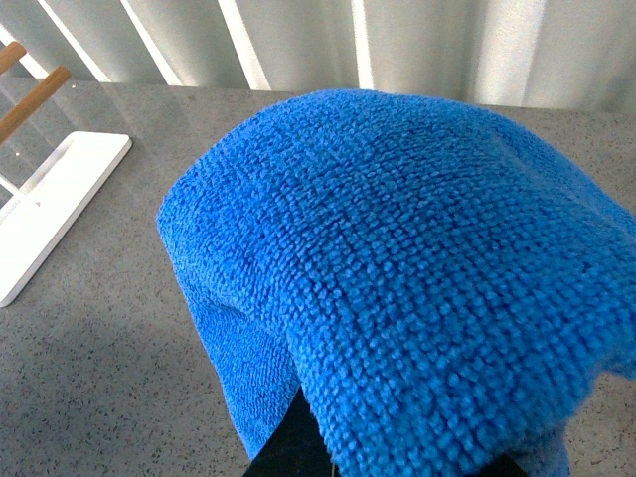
nearer to lens (the surface at (620,404) / the surface at (62,33)): the surface at (620,404)
depth diff the surface at (189,47) - the surface at (209,261): 46.3 cm
distance the surface at (365,159) to the surface at (390,281): 2.5 cm
distance from camera to the surface at (289,241): 6.8 cm
